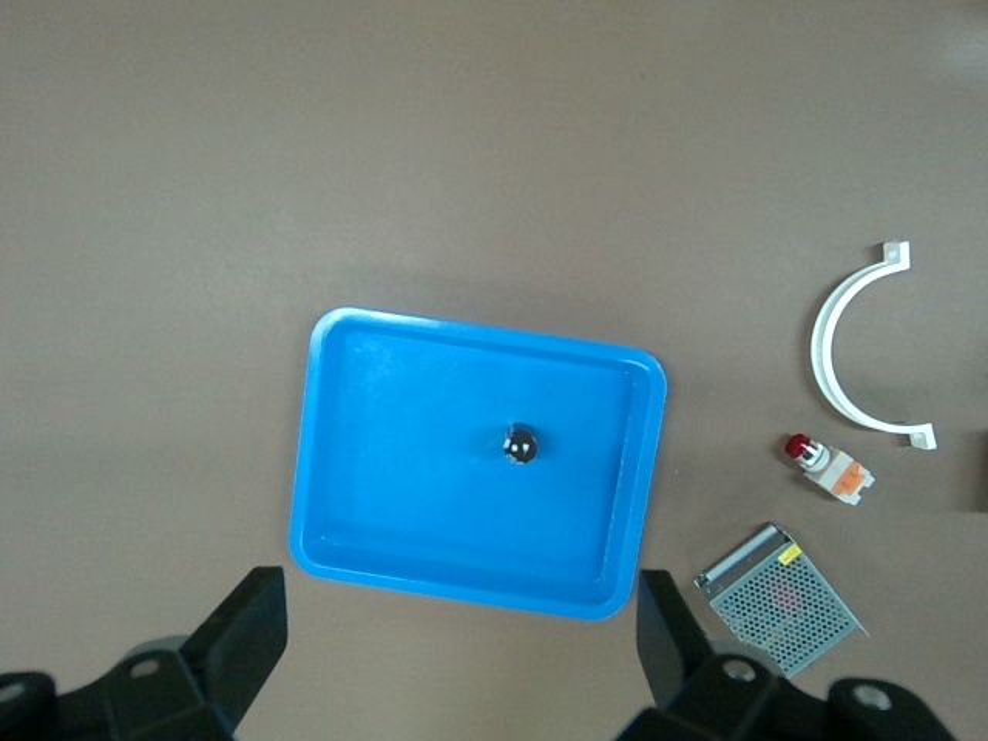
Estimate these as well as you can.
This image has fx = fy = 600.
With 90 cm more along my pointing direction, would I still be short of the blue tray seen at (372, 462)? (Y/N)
N
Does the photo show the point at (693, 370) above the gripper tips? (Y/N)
Y.
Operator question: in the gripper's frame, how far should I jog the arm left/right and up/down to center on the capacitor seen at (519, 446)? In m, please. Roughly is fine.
Move 0.03 m to the right and 0.03 m down.
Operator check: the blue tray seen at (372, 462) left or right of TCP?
Left, as far as I can tell.
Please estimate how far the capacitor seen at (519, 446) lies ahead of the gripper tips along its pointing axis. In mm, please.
I'd say 372 mm.
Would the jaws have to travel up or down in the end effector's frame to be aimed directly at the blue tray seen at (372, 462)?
You'd move down.
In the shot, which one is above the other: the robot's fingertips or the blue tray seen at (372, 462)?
In the shot, the blue tray seen at (372, 462) is above the robot's fingertips.
